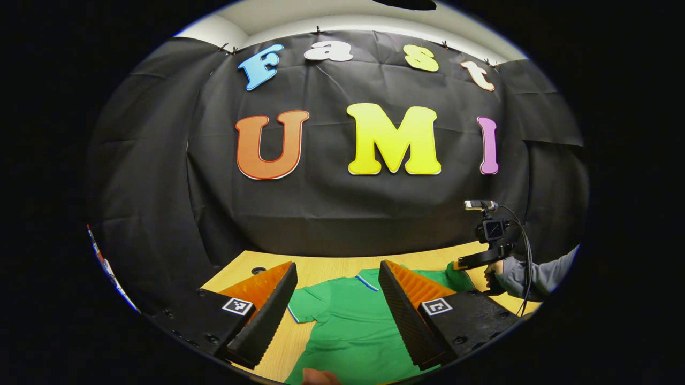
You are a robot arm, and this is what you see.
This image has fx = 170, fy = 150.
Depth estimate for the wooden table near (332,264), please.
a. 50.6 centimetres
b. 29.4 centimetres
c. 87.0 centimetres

a.

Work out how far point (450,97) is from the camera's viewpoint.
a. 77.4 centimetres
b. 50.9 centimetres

b.

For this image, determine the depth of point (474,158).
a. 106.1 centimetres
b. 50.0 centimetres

b.

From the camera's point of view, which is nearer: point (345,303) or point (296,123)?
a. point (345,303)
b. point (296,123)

a.

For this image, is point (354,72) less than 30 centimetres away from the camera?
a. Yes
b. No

b.

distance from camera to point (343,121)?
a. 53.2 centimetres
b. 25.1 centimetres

a.

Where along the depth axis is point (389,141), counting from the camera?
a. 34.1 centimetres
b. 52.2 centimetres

b.

